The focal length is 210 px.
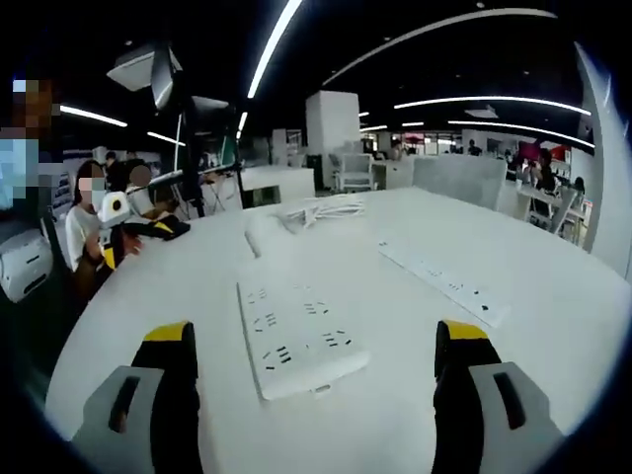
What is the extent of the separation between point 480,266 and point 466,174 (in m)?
0.785

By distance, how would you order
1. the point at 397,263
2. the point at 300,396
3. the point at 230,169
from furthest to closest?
the point at 230,169
the point at 397,263
the point at 300,396

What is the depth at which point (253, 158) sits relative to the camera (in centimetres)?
525.1

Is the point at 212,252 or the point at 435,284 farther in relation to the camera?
the point at 212,252

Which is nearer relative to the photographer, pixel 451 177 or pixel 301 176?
pixel 451 177

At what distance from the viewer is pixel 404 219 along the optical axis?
1.713 feet

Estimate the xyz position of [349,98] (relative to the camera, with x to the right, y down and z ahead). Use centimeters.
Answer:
(78.3, -329.5, 419.2)

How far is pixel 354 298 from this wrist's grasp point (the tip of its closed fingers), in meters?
0.132

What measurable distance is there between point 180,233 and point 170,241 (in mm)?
44

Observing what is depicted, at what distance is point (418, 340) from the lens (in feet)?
0.576

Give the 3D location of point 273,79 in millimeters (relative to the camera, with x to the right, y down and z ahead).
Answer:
(-926, -3325, 3471)

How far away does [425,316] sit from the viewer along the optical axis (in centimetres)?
20.5

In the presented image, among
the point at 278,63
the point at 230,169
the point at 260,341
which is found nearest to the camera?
the point at 260,341

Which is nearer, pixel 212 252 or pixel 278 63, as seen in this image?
pixel 212 252

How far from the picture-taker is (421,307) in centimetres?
22.0

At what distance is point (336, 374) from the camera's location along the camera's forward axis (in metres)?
0.143

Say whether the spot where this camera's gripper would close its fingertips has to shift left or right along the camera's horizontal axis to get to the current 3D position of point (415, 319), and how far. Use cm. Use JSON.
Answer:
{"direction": "right", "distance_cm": 10.0}

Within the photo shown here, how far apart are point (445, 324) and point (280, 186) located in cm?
218.6

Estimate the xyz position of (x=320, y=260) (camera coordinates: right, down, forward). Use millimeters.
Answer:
(7, 42, 351)

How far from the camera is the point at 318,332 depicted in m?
0.167

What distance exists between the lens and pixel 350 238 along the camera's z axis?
430 millimetres

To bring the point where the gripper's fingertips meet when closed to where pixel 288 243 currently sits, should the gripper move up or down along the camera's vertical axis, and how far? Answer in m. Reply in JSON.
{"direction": "up", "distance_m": 0.039}

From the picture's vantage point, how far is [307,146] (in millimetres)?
5019

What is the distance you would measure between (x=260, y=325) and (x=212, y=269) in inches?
8.17

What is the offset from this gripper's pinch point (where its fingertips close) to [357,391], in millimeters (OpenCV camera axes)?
(23, 74, 6)

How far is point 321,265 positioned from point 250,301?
0.146m

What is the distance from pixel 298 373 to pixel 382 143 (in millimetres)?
5726
